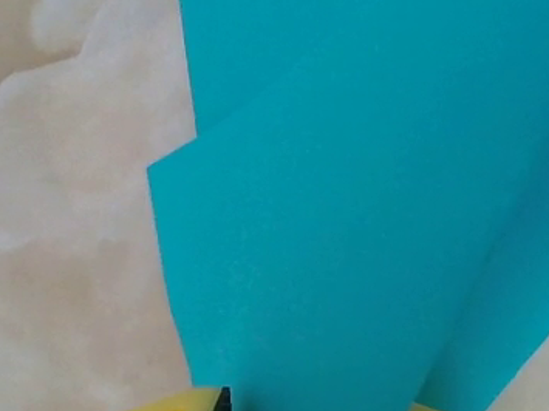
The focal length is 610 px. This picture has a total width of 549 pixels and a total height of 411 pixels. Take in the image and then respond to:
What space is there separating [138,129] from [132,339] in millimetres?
41

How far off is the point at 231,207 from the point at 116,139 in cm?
2.7

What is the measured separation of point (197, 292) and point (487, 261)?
5.2 cm

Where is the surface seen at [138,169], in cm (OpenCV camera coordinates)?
(-2.6, -0.7, 11.8)

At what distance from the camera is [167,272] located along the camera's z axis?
0.116m

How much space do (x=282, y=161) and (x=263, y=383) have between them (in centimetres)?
3.9

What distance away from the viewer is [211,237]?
11.3 cm

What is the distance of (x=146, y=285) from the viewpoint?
11.7 centimetres

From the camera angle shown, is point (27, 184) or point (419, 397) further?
point (27, 184)

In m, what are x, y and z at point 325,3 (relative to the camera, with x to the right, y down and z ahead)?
(0.009, -0.036, 0.108)

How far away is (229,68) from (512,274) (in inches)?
2.43

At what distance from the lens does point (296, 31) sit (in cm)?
10.9

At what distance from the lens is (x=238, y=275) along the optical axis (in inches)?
4.29

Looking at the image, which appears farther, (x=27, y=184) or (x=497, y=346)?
(x=27, y=184)

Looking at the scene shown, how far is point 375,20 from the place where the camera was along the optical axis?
0.103m

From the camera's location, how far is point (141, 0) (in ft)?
0.388

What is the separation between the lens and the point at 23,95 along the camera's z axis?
12.5cm

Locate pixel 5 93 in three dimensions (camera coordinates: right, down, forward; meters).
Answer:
(-0.056, -0.023, 0.126)

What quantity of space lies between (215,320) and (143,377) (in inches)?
0.77

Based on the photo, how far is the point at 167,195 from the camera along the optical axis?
116mm
